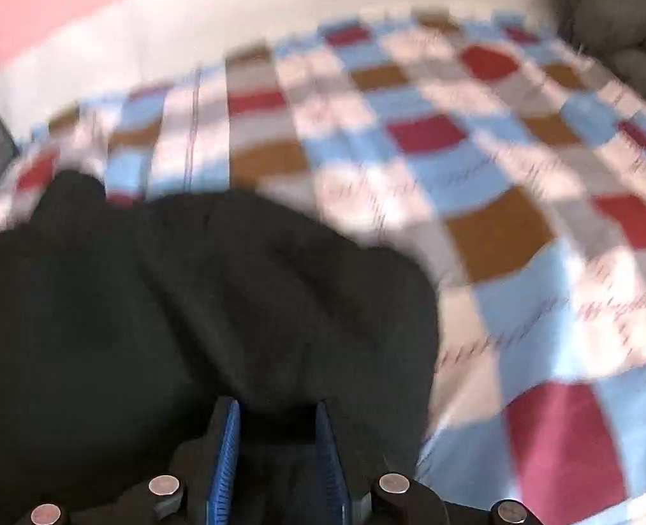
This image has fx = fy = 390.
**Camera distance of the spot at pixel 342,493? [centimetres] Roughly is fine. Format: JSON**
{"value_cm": 7}

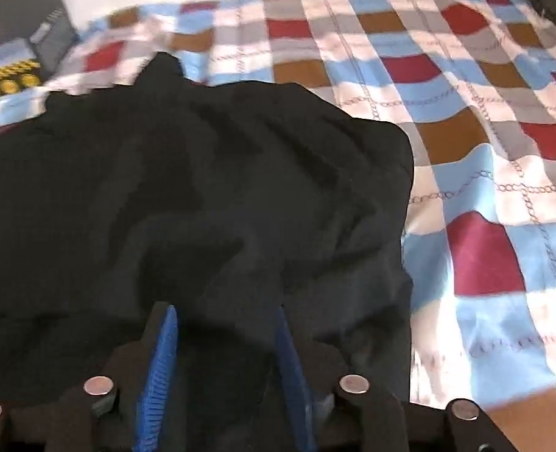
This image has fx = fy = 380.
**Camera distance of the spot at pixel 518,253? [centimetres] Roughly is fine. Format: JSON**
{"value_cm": 26}

